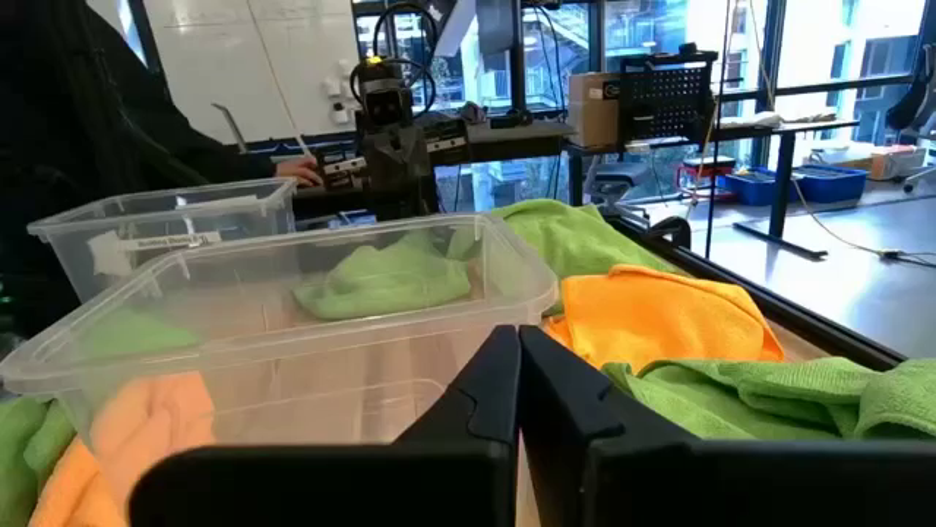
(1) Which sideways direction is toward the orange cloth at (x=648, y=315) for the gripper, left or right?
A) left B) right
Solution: B
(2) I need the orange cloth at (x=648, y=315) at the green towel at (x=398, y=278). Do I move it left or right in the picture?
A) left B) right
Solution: A
